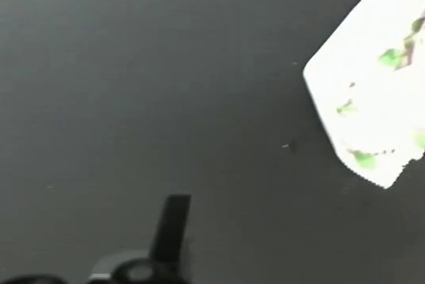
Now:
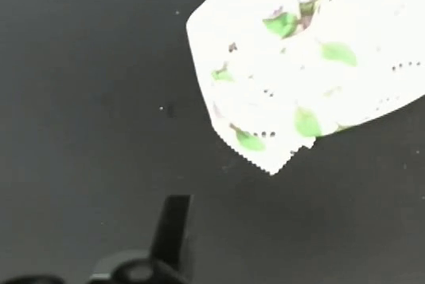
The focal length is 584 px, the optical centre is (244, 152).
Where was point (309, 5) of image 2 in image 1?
[409, 39]
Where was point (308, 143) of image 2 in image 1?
[417, 156]
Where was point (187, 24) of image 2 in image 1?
[304, 71]
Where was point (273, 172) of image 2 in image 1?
[387, 186]
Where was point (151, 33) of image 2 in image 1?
[273, 84]
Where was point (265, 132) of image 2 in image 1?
[386, 151]
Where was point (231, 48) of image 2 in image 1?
[351, 84]
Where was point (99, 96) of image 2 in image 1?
[232, 142]
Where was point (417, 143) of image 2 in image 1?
out of view
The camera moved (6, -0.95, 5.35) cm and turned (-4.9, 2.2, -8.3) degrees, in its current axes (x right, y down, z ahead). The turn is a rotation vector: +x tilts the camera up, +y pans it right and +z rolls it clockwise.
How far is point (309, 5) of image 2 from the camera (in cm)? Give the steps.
Same point in image 1: (409, 39)
Lens distortion: small
With the camera's turn undone = (409, 39) rotated by (4.9, -2.2, 8.3) degrees = (406, 12)
Parallax in x = 406 - 309 = 97 px
Pixels from centre = 406 - 244 = 162 px
Depth = (focal length * move right - pixels from centre * move ahead) / parallax = (584 * 6 - 162 * 5.35) / 97 = (3504 - 866.7) / 97 = 2637.3 / 97 = 27.2 cm
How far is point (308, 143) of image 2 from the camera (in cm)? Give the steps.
Same point in image 1: (417, 156)
Lens distortion: small
With the camera's turn undone = (417, 156) rotated by (4.9, -2.2, 8.3) degrees = (394, 129)
Parallax in x = 394 - 308 = 86 px
Pixels from centre = 394 - 244 = 150 px
Depth = (focal length * move right - pixels from centre * move ahead) / parallax = (584 * 6 - 150 * 5.35) / 86 = (3504 - 802.5) / 86 = 2701.5 / 86 = 31.4 cm
